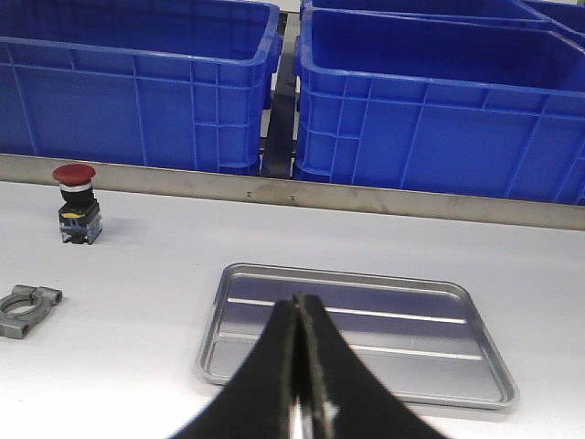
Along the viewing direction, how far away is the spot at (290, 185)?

Approximately 23 inches.

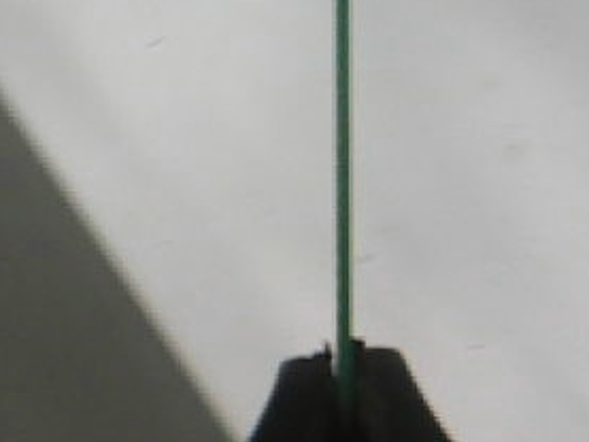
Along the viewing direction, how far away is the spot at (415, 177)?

Approximately 11 inches.

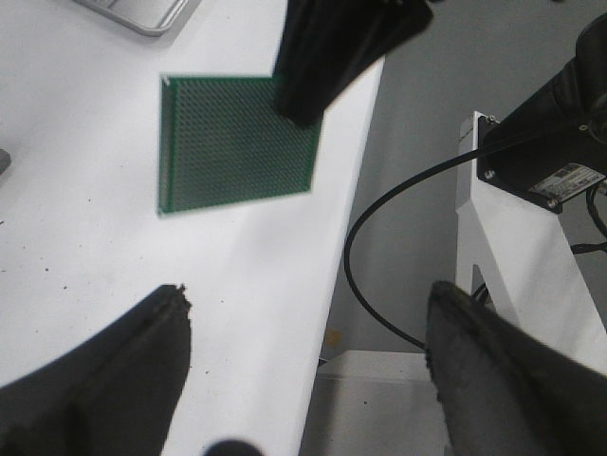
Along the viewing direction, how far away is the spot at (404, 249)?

Approximately 52 inches.

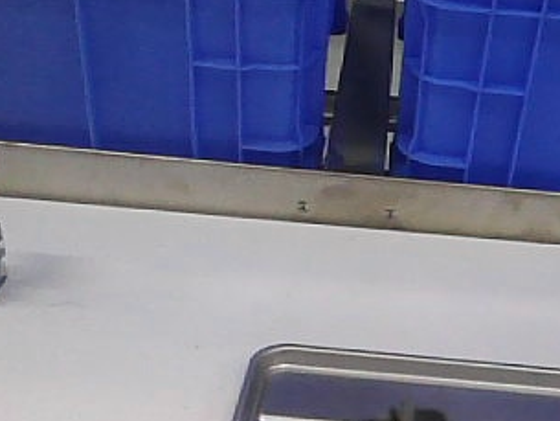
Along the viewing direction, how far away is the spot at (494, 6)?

Approximately 20 inches.

